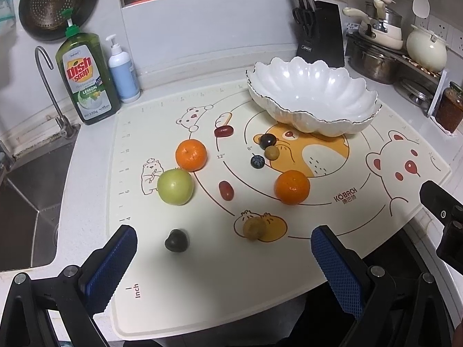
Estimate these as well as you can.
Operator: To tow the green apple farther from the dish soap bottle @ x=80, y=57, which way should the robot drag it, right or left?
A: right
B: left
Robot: A: right
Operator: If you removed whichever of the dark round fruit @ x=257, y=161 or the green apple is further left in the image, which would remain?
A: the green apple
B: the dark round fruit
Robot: B: the dark round fruit
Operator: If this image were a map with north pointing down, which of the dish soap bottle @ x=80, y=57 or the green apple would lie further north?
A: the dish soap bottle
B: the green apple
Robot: B: the green apple
